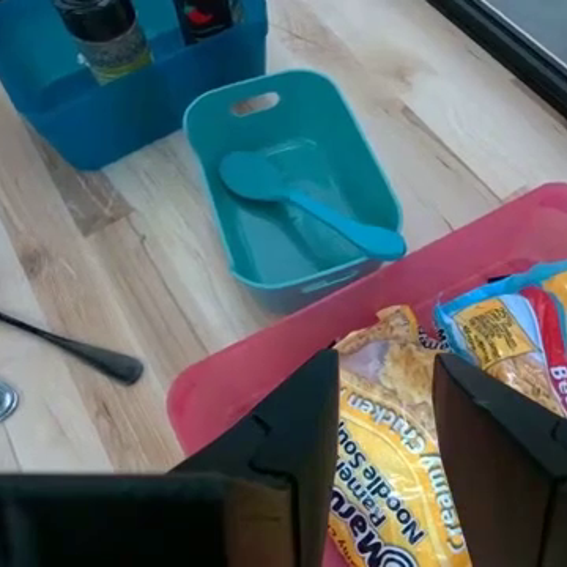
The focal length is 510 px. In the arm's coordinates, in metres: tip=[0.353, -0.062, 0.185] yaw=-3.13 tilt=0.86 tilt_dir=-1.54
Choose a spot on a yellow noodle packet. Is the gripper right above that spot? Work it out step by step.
Yellow noodle packet: pixel (391, 457)
Spot straight below the gripper: (367, 478)
Error right in the picture ≈ 0.012 m
Error up in the picture ≈ 0.010 m
Picture right, in the arm's axes = (cos(yaw), sin(yaw)) = (cos(-3.13), sin(-3.13)) = (-1.000, -0.012)
Picture up, in the arm's axes = (-sin(yaw), cos(yaw)) = (0.012, -1.000)
Move = error right × picture right + error up × picture up = 0.012 × (-1.000, -0.012) + 0.010 × (0.012, -1.000) = (-0.012, -0.010) m
Goal = tip + move = (0.353, -0.062) + (-0.012, -0.010) = (0.341, -0.072) m
Distance to move = √((-0.012)² + (-0.010)²) = 0.016 m
Lined up (within 0.02 m)? 0.016 < 0.02, so yes
